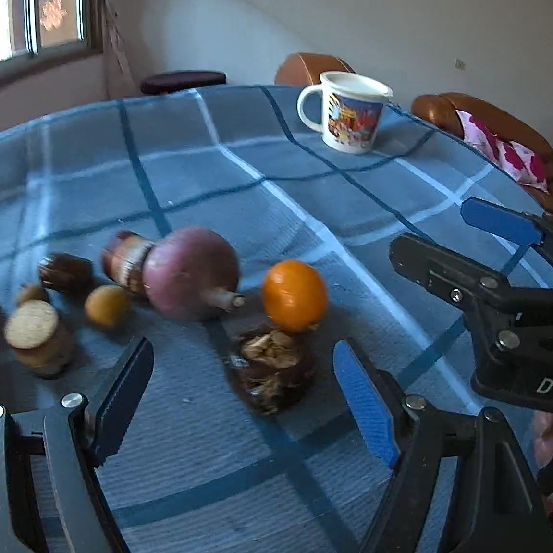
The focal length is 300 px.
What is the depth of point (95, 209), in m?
0.243
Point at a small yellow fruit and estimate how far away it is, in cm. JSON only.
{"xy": [106, 307], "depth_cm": 14.8}
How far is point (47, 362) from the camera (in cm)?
12.4
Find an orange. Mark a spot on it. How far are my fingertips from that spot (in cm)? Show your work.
Where the fingertips would meet: at (240, 339), depth ≈ 13.1 cm
Orange: at (293, 292), depth ≈ 15.0 cm
Ahead = object depth - fingertip depth = 15.0 - 13.1 = 1.9 cm
Right of the fingertips ≈ 2.7 cm
Down from the fingertips ≈ -2.0 cm
Straight-line distance = sqrt(ahead^2 + right^2 + down^2) = sqrt(1.9^2 + 2.7^2 + (-2.0)^2) = 3.9 cm
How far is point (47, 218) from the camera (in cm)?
22.7
